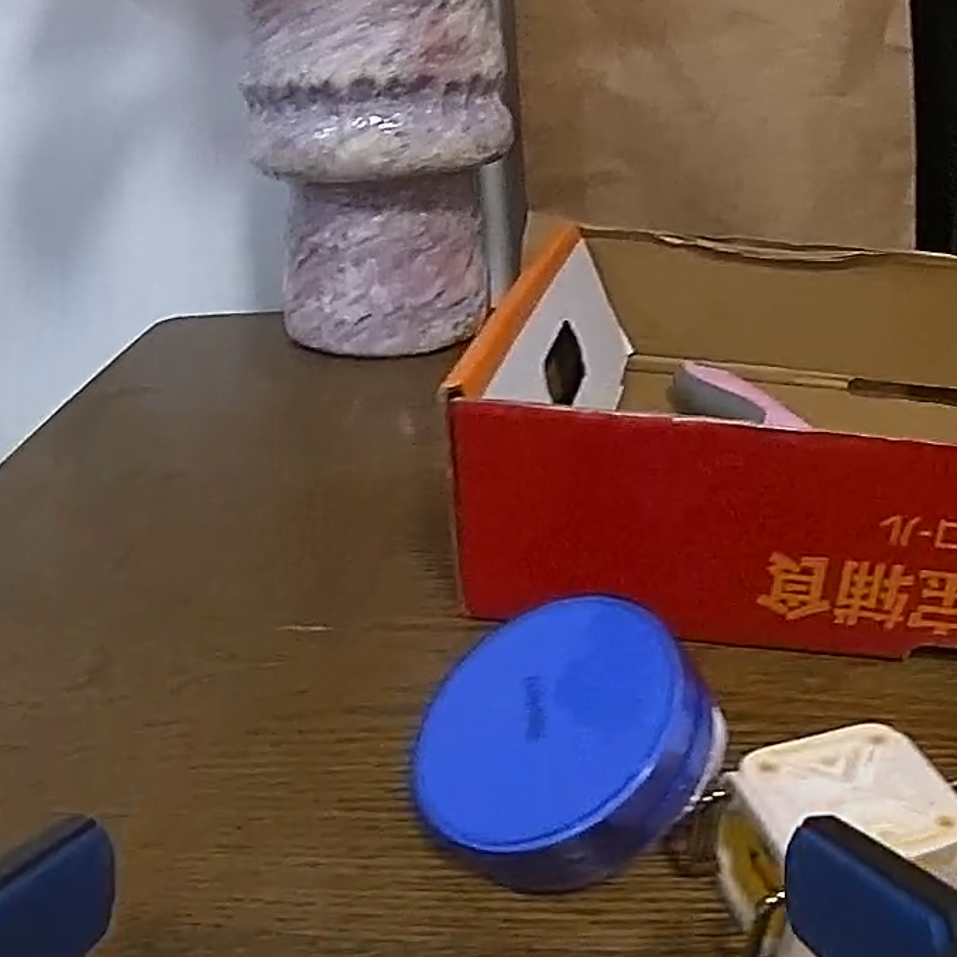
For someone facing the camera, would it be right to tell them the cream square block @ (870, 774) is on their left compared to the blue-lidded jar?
yes

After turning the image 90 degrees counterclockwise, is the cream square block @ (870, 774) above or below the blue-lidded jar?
above

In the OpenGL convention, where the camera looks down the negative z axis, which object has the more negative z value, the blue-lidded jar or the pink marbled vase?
the pink marbled vase

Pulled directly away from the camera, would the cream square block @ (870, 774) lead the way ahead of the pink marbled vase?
no

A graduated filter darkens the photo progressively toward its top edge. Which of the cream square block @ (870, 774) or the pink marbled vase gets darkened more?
the pink marbled vase

